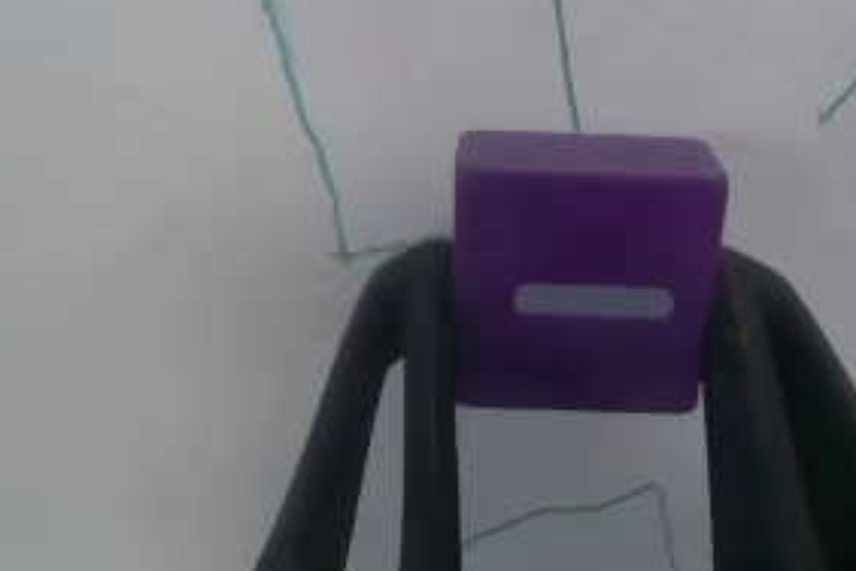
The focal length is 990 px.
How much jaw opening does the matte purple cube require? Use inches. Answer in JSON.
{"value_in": 1}
